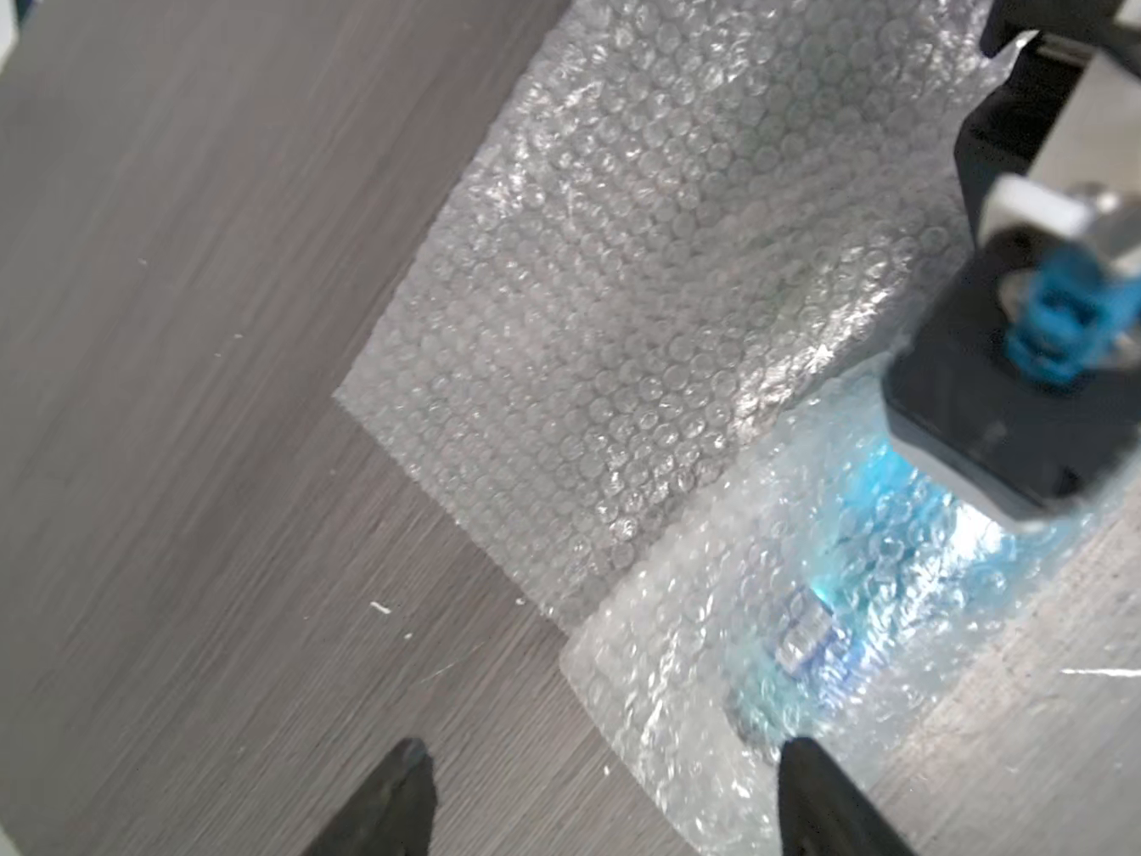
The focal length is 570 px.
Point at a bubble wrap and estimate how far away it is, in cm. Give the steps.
Position in the image: (696, 233)
Opposite edges: (537, 55), (846, 364)
Span in the image = √((846 − 537)² + (364 − 55)²) = 437 px
Actual span ≈ 17.6 cm
Depth = focal length × actual span / span in the image = 570 × 17.6 / 437 = 23.0 cm
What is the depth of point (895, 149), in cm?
20.9
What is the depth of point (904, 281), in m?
0.205
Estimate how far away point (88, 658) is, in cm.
29.5
